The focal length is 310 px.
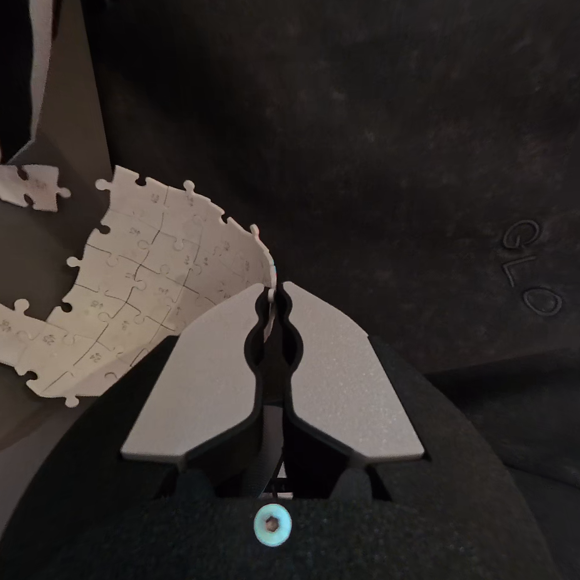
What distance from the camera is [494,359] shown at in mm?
238

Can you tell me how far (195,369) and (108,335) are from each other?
11.7cm

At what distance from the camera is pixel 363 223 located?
229 millimetres

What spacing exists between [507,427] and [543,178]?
17.8 cm

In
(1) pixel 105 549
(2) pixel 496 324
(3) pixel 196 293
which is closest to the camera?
(1) pixel 105 549

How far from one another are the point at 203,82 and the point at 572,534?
40.2 centimetres

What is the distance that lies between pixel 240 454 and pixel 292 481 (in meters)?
0.346

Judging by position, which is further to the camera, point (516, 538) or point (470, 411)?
point (470, 411)

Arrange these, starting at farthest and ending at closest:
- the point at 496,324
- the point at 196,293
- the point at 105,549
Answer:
the point at 496,324 → the point at 196,293 → the point at 105,549

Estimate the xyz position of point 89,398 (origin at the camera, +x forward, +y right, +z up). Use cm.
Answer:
(16.9, -11.5, -6.3)

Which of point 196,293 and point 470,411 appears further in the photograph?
point 470,411

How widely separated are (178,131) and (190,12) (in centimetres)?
6.9

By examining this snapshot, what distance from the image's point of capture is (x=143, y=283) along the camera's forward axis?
17.9cm

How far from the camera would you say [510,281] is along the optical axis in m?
0.221

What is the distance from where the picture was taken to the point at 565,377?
0.233 meters

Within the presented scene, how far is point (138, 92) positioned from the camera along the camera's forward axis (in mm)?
224

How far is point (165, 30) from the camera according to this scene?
0.707 feet

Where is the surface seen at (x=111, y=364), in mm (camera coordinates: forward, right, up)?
(163, -98, -42)

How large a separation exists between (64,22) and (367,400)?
28.4 centimetres

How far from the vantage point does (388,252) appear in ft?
0.758

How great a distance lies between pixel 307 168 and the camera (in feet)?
0.735

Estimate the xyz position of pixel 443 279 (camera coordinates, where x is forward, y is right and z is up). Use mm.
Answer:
(229, 110, 5)
